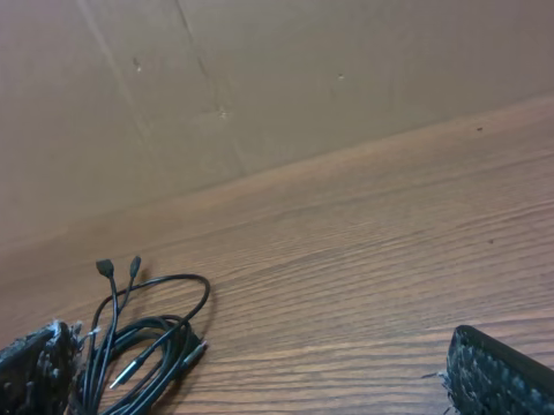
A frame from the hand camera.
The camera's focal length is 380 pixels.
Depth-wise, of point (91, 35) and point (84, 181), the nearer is point (91, 35).
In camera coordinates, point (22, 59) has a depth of 58.2 cm.
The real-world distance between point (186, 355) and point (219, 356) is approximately 2.9 cm.
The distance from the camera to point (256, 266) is 41.7 cm.
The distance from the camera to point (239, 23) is 53.2 cm.
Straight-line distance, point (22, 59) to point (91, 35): 13.1 cm.
